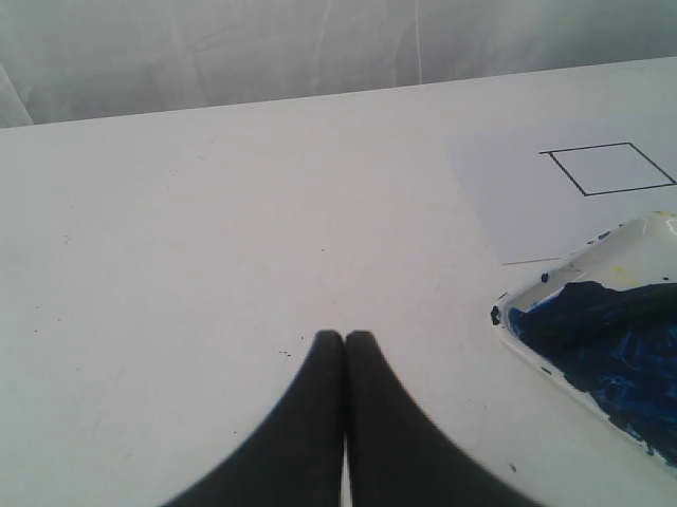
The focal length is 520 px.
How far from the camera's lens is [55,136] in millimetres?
680

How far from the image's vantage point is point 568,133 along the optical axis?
54.5 centimetres

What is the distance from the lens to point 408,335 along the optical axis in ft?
1.08

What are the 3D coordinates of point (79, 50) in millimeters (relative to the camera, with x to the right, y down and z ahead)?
(-353, -248, 723)

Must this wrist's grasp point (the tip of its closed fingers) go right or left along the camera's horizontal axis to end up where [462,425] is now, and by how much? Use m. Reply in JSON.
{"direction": "right", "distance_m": 0.065}

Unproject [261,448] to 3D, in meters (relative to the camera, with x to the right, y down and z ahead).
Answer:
(-0.010, 0.030, 0.073)

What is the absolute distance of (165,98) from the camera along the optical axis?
76.9 cm

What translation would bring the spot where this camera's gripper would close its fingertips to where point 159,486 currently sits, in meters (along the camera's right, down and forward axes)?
(-0.090, 0.096, 0.143)

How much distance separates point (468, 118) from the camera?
0.61 meters

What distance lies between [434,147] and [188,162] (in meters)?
0.27

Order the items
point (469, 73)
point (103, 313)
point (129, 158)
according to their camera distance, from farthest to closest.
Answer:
point (469, 73)
point (129, 158)
point (103, 313)

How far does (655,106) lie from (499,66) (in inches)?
9.24

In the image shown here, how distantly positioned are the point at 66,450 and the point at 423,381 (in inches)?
7.86

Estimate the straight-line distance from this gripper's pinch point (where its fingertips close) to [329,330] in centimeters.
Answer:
22.2

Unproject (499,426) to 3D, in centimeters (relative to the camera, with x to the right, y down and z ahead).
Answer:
(8.5, 10.2, 27.3)

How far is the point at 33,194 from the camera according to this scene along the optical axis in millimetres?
541

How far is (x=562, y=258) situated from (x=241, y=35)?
0.53 m

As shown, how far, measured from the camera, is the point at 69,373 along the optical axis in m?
0.33

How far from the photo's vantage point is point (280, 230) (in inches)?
17.37

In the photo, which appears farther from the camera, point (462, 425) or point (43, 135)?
point (43, 135)

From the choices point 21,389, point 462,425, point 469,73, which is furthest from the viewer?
point 469,73

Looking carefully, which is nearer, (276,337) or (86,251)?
(276,337)

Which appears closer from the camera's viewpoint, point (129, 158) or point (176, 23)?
point (129, 158)

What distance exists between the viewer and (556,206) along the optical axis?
0.43 m

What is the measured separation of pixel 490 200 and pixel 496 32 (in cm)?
39.3

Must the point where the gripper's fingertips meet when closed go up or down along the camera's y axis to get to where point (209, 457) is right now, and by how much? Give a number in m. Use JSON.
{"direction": "down", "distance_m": 0.087}

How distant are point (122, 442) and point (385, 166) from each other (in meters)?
0.34
